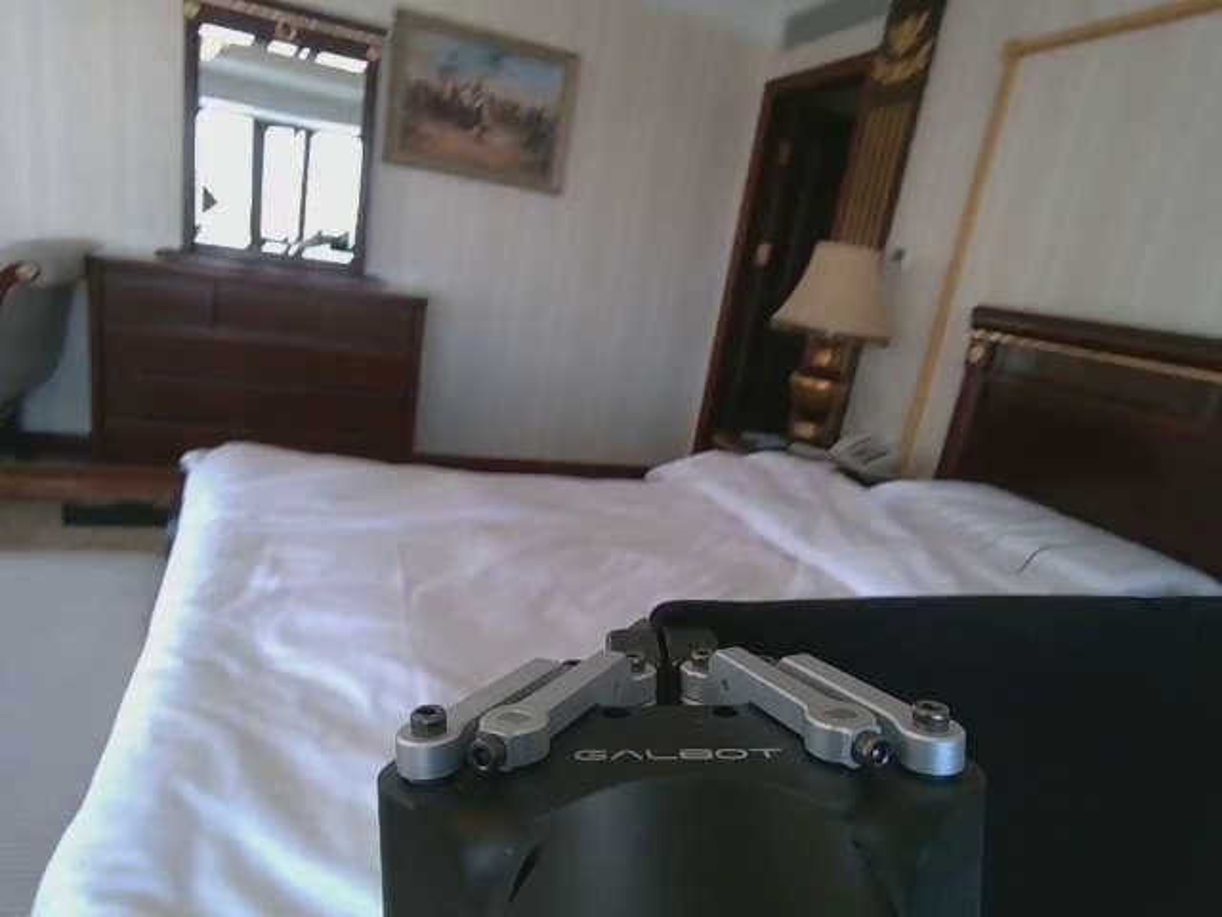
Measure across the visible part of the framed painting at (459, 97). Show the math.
Actual size ≈ 77.4 cm
Edge pixels: (391, 85), (569, 118)
Size in pixels = √((569 − 391)² + (118 − 85)²) = 181 px
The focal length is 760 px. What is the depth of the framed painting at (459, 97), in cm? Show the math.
Depth = focal length × actual size / size in pixels = 760 × 77.4 / 181 = 325.0 cm
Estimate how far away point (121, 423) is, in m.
2.718
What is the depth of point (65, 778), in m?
0.883
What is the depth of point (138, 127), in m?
2.851
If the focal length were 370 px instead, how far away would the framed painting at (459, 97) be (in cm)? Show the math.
Depth = focal length × actual size / size in pixels = 370 × 77.4 / 181 = 158.2 cm
